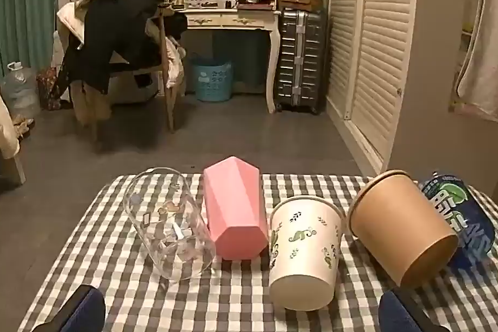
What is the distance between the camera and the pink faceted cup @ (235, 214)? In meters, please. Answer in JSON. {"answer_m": 0.308}
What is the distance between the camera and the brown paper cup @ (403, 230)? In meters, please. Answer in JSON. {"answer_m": 0.267}
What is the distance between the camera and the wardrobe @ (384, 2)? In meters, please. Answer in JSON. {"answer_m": 1.261}
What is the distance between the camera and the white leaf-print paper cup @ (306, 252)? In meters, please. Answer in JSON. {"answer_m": 0.255}
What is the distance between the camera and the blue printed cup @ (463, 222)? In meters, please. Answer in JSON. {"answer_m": 0.279}
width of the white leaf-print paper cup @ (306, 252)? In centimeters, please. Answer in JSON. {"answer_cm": 6.0}
